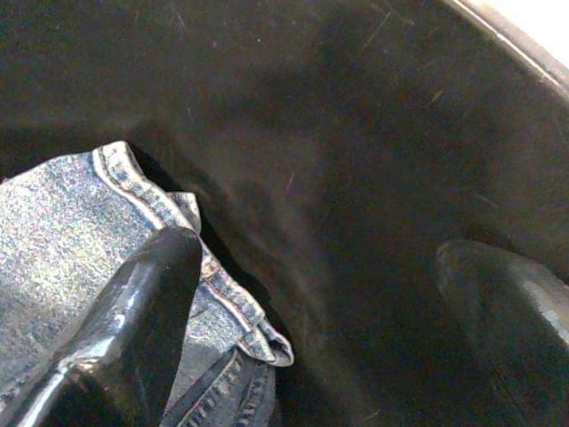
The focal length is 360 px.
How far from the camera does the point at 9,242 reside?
0.150 metres

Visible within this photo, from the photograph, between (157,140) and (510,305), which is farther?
(157,140)

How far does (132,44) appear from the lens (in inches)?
5.24

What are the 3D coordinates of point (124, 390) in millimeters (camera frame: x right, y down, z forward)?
(-27, 29, 58)

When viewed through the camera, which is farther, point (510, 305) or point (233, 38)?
point (233, 38)

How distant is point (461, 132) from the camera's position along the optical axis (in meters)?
0.097

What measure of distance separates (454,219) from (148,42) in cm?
12.1

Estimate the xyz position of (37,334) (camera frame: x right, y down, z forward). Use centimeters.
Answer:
(-10.2, 5.0, 14.5)

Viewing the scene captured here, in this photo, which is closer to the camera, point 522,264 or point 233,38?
point 522,264

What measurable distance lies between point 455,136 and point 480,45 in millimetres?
23

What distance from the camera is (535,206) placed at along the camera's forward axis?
0.307 ft

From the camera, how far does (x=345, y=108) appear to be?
0.111 meters

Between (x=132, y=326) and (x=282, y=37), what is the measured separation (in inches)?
3.62

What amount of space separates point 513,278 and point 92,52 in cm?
15.9

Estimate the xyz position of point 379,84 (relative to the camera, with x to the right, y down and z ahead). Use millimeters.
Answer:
(25, -36, 101)

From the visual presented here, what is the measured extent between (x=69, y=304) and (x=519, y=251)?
165mm

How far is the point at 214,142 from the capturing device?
14.2 centimetres

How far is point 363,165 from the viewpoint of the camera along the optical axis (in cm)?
11.7

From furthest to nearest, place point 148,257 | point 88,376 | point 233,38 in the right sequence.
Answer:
point 233,38
point 148,257
point 88,376

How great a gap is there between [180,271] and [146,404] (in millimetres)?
26

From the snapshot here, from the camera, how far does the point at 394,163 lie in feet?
0.358

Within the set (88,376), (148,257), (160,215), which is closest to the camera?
(88,376)

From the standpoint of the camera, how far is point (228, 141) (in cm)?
13.9
